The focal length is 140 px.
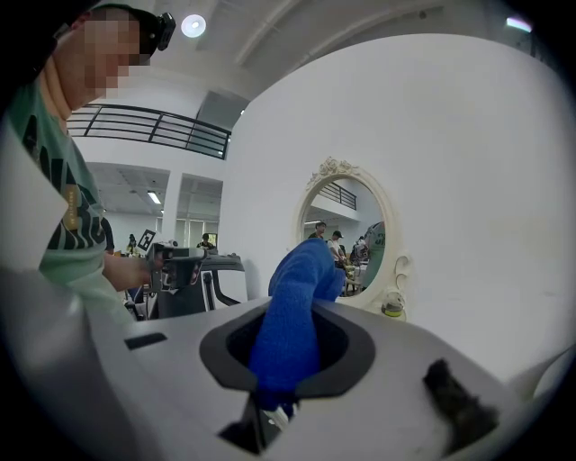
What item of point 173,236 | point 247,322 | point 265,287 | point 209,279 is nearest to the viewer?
point 247,322

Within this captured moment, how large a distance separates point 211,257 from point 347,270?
948mm

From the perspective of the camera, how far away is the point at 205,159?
2.26 metres

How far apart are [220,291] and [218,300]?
0.206 ft

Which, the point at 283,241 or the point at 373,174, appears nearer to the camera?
the point at 373,174

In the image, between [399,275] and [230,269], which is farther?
[230,269]

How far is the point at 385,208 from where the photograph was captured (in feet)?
1.40

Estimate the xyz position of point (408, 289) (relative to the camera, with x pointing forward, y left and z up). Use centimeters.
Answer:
(34.4, -39.1, -19.2)

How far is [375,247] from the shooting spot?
47.0 cm

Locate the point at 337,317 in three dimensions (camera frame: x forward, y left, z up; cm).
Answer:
(7.2, -2.9, -5.2)

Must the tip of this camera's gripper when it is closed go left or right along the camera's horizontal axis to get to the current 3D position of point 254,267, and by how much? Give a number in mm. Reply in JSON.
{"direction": "left", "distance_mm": 311}

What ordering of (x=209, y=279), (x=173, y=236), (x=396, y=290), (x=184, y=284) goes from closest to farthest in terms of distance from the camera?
(x=184, y=284)
(x=396, y=290)
(x=209, y=279)
(x=173, y=236)

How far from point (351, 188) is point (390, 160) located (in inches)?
8.03

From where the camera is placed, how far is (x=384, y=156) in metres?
0.44

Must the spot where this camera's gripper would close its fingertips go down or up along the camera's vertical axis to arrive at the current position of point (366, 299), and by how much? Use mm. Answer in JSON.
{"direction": "down", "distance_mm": 208}

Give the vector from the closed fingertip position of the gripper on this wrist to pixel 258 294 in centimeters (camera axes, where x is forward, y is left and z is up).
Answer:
(98.8, 25.7, -49.6)

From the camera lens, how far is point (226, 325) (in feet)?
0.20

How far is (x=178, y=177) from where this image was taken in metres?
1.93

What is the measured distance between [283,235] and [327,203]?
355 millimetres

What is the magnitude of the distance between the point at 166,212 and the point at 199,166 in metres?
1.06

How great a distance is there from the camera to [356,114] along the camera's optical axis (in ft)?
1.72

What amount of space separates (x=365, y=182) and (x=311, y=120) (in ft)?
2.09

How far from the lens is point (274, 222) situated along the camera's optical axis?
977mm

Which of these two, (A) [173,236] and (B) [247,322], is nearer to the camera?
(B) [247,322]

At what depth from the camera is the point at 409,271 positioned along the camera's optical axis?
351mm

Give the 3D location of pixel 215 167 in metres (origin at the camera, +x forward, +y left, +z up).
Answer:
(2.378, 1.473, 1.261)

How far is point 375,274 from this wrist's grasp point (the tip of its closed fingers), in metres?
0.49
